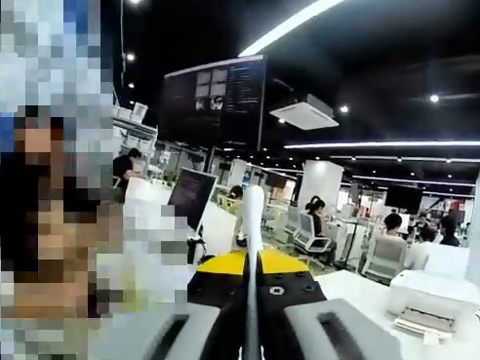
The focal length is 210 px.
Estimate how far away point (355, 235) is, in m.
3.271
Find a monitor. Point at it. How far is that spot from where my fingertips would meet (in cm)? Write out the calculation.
Where the fingertips would meet: at (268, 242), depth ~ 12.8 cm
Monitor: at (190, 194), depth ~ 84.2 cm
Forward = object depth - fingertip depth = 84.2 - 12.8 = 71.4 cm
Right of the fingertips ~ -27.1 cm
Down from the fingertips ~ 9.8 cm
Distance = sqrt(forward**2 + right**2 + down**2) = sqrt(71.4**2 + (-27.1)**2 + 9.8**2) = 77.0 cm
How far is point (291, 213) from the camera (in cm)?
373.3
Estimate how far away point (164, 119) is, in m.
0.975
